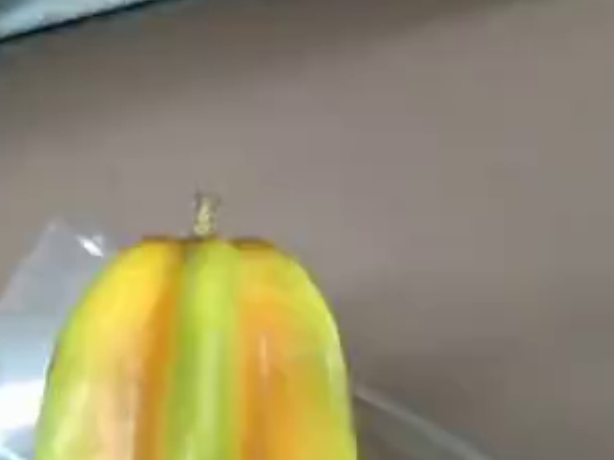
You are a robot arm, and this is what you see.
The star fruit at (194, 388) lies at roughly 14.1 cm from the camera.
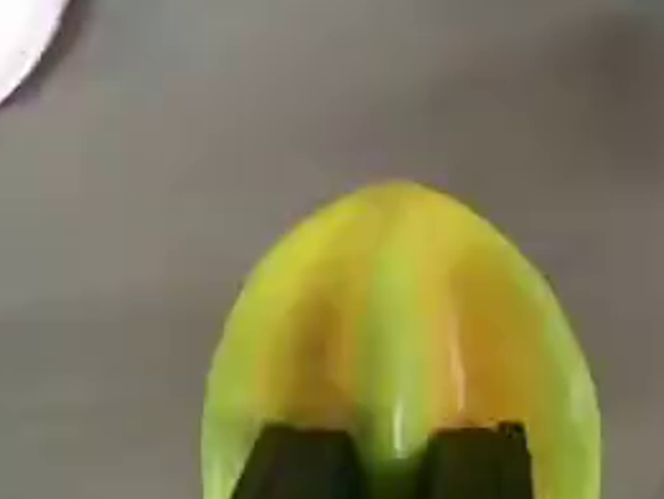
The spot at pixel (54, 100) lies at roughly 46.0 cm from the camera.
